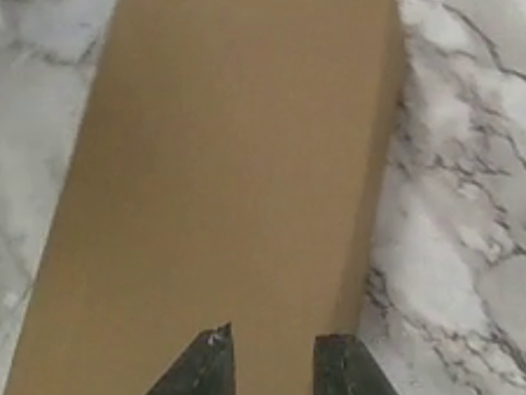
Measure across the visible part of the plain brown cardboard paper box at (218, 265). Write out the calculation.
Real span ≈ 9.5 cm
Opposite edges: (50, 236), (363, 290)
Span in pixels = √((363 - 50)² + (290 - 236)²) = 318 px
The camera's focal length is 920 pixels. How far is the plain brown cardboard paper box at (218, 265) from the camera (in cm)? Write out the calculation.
Depth = focal length × real span / span in pixels = 920 × 9.5 / 318 = 27.5 cm
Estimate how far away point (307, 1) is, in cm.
28.7
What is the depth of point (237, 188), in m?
0.269
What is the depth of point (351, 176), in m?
0.263
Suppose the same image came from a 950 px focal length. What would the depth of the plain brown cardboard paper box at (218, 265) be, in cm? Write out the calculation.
Depth = focal length × real span / span in pixels = 950 × 9.5 / 318 = 28.4 cm
